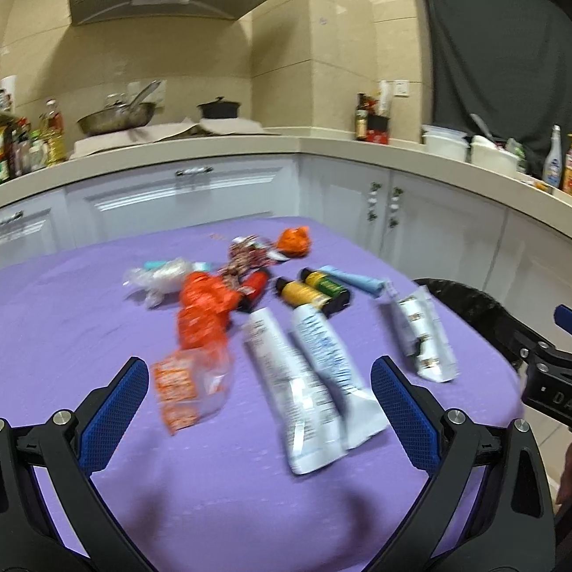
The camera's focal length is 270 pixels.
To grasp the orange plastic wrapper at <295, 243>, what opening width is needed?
4.9 cm
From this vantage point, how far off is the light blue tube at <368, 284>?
29.9 cm
